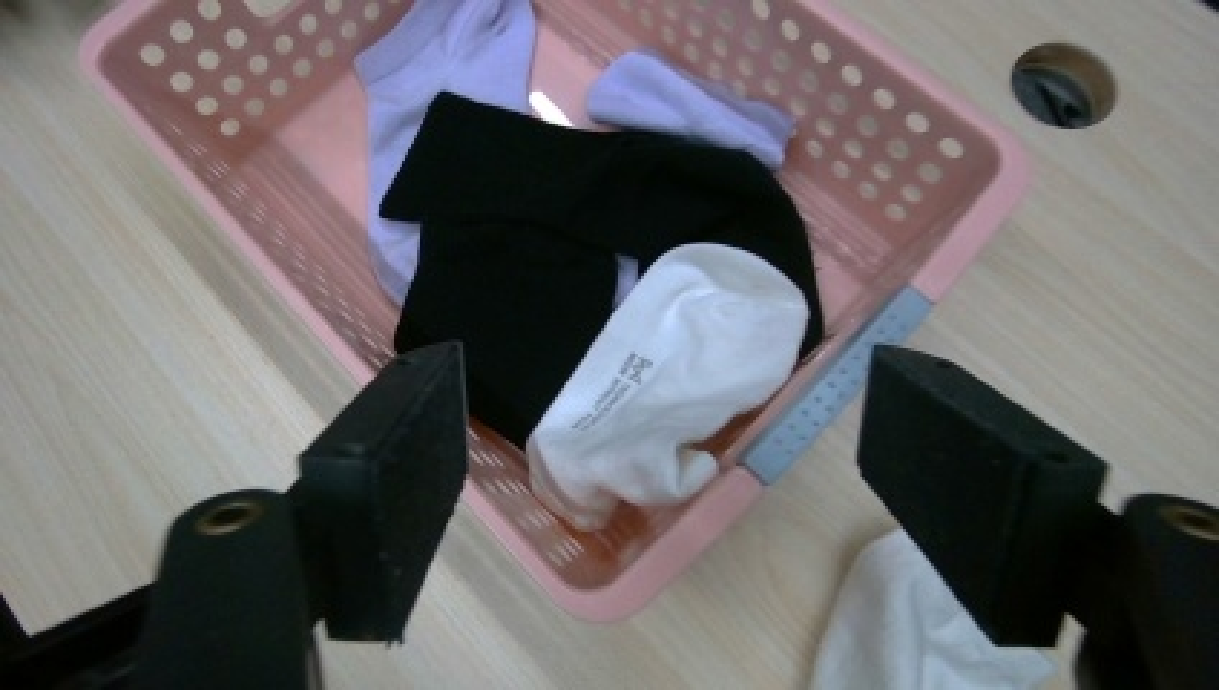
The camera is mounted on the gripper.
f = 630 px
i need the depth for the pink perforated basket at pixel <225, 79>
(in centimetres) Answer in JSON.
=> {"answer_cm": 27.9}
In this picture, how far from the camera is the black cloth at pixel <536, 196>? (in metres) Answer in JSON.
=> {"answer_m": 0.270}
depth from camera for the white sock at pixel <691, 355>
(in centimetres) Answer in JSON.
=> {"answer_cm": 25.2}
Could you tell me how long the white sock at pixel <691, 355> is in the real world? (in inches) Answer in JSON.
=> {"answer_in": 5.0}
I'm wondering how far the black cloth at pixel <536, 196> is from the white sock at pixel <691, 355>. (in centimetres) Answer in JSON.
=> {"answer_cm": 9.6}
